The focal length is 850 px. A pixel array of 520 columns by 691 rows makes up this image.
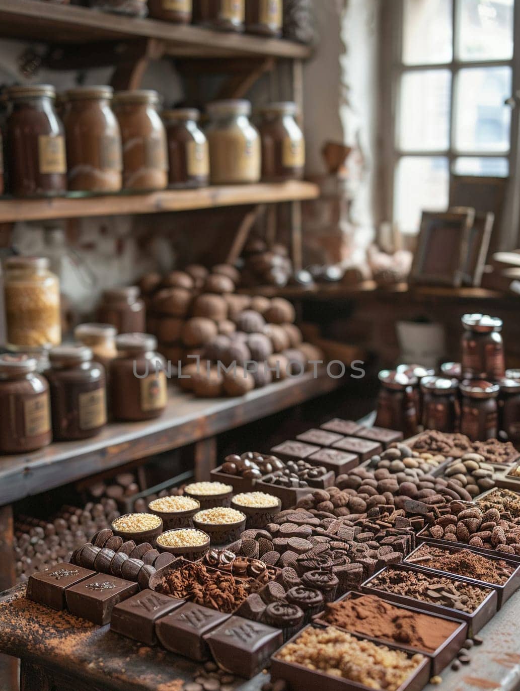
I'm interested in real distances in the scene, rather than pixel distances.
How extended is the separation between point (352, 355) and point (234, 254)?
0.70m

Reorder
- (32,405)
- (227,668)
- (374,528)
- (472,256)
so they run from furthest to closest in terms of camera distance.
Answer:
(472,256) > (32,405) > (374,528) > (227,668)

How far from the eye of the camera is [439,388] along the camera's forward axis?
264 centimetres

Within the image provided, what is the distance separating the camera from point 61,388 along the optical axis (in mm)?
2631

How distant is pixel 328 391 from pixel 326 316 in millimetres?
392

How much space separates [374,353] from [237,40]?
1.45 meters

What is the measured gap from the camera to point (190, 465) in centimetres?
325

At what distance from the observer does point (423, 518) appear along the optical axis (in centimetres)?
196

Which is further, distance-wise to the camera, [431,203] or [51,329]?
[431,203]

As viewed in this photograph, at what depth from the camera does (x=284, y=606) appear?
5.01ft

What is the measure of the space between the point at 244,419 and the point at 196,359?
0.32 meters

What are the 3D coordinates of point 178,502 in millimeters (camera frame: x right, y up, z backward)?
(-193, -371, -2002)

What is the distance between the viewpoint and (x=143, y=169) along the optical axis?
2867 mm

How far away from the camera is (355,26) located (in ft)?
12.3

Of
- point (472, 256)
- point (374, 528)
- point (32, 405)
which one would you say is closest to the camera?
point (374, 528)

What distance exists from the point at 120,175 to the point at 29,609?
5.25ft

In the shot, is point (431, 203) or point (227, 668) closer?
point (227, 668)

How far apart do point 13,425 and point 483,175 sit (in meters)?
2.28

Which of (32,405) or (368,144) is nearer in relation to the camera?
(32,405)

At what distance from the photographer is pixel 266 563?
1.72 metres

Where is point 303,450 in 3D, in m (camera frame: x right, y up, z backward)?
(0.12, -0.29, -2.38)

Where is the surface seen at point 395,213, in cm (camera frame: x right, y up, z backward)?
(64, 62, -403)

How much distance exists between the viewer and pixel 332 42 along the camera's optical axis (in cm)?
375
